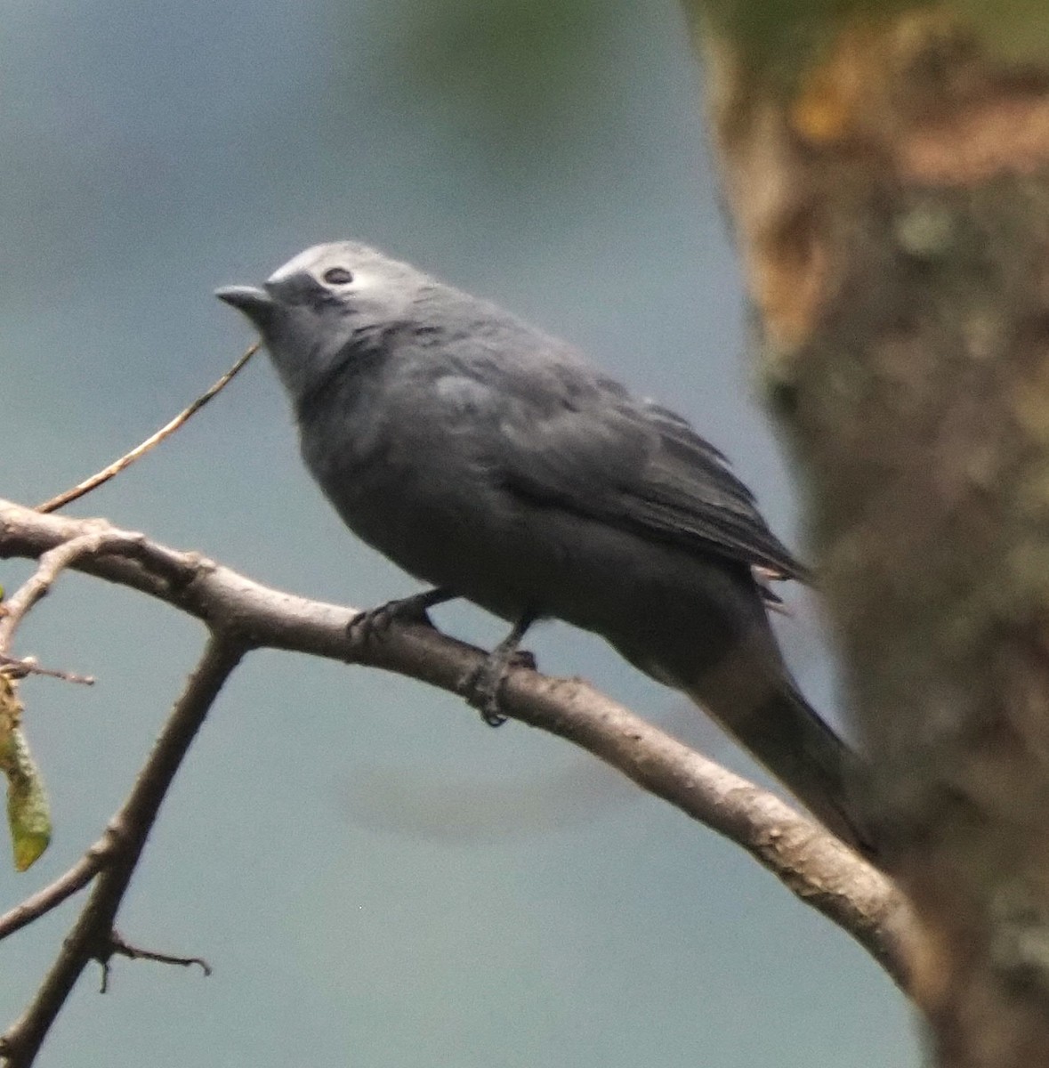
Could you tell me how long the thin twig at <148, 442> is in the real world?
Around 50 millimetres
Let me know whether the gray bird exceeds 30 millimetres in width. Reply YES or NO.
YES
please estimate depth for the gray bird
Around 523 millimetres
